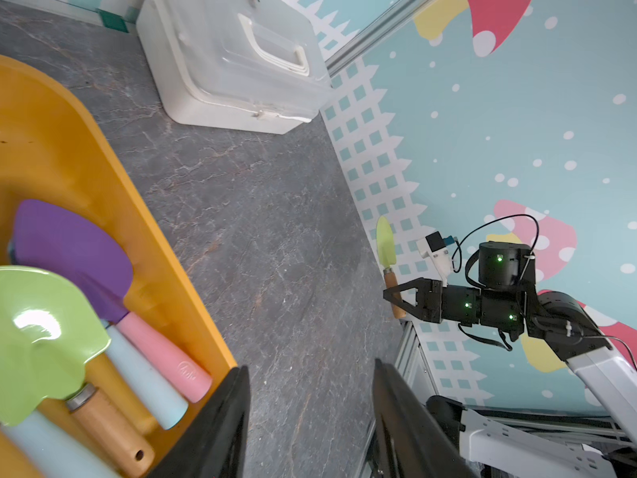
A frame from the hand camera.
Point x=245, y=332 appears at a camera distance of 365 millimetres.
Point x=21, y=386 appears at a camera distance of 181 millimetres.
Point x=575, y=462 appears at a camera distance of 438 millimetres.
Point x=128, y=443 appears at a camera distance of 220 millimetres.
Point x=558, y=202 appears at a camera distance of 589 millimetres.
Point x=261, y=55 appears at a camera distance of 328 millimetres.
